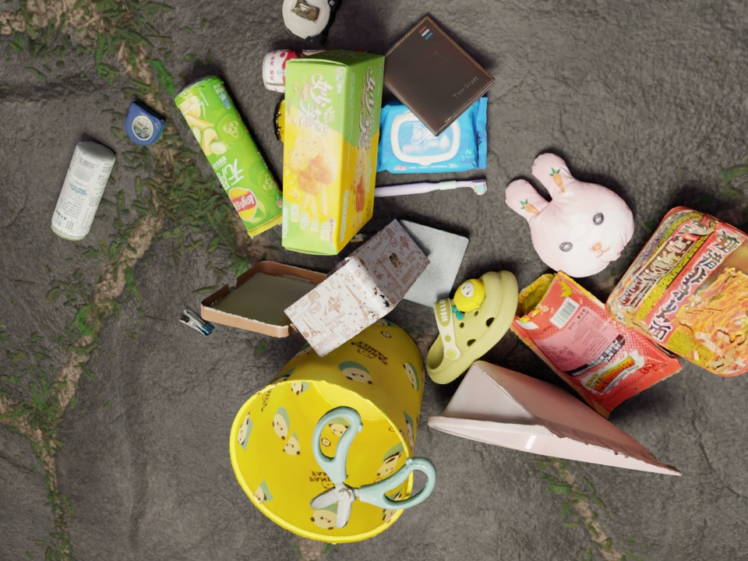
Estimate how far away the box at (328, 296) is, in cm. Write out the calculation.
Opposite edges: (233, 327), (398, 221)
Actual size ~ 25.8 cm
Size in the image = sqrt((398 - 233)**2 + (327 - 221)**2) = 196 px
Focal length ~ 710 px
Depth = focal length * actual size / size in the image = 710 * 25.8 / 196 = 93.5 cm
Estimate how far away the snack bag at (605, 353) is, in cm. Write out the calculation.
Opposite edges: (521, 289), (650, 386)
Actual size ~ 21.3 cm
Size in the image = sqrt((650 - 521)**2 + (386 - 289)**2) = 161 px
Depth = focal length * actual size / size in the image = 710 * 21.3 / 161 = 93.9 cm
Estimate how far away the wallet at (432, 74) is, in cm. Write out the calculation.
Opposite edges: (397, 40), (467, 108)
Actual size ~ 11.8 cm
Size in the image = sqrt((467 - 397)**2 + (108 - 40)**2) = 98 px
Depth = focal length * actual size / size in the image = 710 * 11.8 / 98 = 85.5 cm
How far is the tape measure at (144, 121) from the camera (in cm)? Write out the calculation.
Opposite edges: (126, 114), (160, 136)
Actual size ~ 5.8 cm
Size in the image = sqrt((160 - 126)**2 + (136 - 114)**2) = 40 px
Depth = focal length * actual size / size in the image = 710 * 5.8 / 40 = 103.0 cm
